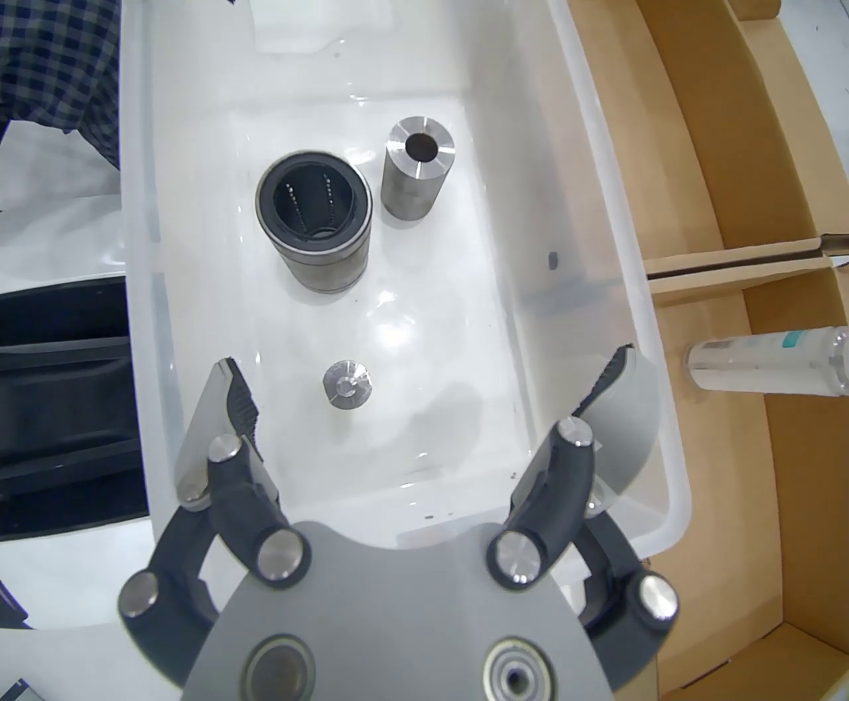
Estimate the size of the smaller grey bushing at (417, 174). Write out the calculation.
Real span ~ 5.9 cm
Edge pixels: (412, 219), (424, 117)
Apparent span = sqrt((424 - 412)**2 + (219 - 117)**2) = 103 px
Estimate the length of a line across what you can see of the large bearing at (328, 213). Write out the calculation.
Real span ~ 5.0 cm
Edge pixels: (276, 248), (368, 187)
Apparent span = sqrt((368 - 276)**2 + (248 - 187)**2) = 110 px
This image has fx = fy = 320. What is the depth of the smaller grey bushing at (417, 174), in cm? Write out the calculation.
Distance from the camera = focal length * real span / apparent span = 320 * 5.9 / 103 = 18.3 cm
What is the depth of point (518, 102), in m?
0.18
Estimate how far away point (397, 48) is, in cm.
19.1
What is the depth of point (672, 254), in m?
0.25
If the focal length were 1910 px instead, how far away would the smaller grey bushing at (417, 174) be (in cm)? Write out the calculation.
Distance from the camera = focal length * real span / apparent span = 1910 * 5.9 / 103 = 109.4 cm
